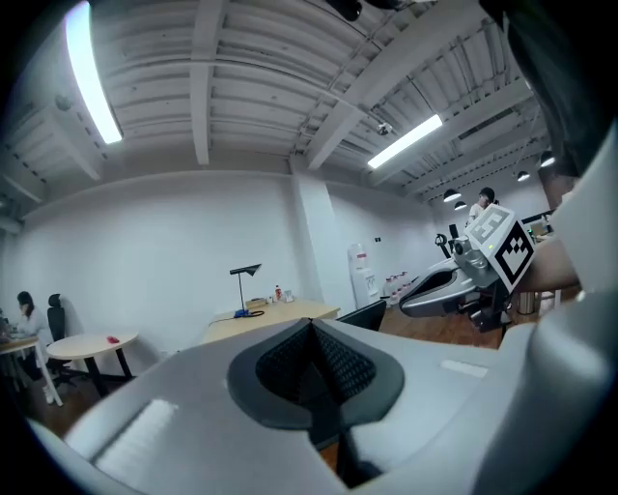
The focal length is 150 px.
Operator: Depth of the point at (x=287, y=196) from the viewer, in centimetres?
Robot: 228.8 centimetres
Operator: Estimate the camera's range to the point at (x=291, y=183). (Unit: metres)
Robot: 2.373 metres
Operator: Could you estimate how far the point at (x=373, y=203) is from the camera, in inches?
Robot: 130.7 inches
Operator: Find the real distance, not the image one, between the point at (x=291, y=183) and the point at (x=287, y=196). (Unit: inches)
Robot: 11.6 inches
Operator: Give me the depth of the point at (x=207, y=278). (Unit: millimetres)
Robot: 1548 millimetres
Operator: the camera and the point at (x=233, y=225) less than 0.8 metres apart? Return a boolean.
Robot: false
